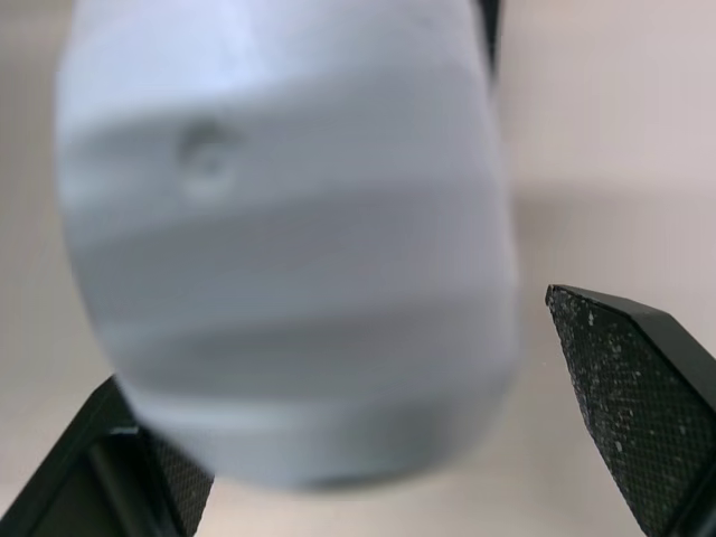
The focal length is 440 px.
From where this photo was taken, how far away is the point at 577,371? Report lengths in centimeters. Estimated at 8.8 cm.
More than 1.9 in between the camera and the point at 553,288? Yes
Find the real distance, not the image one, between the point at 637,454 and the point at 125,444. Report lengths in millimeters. Just about 78 mm.
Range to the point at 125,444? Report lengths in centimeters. 6.2 cm.
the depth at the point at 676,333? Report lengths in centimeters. Estimated at 6.8 cm.
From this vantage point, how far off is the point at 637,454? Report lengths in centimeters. I'd estimate 6.9 cm.
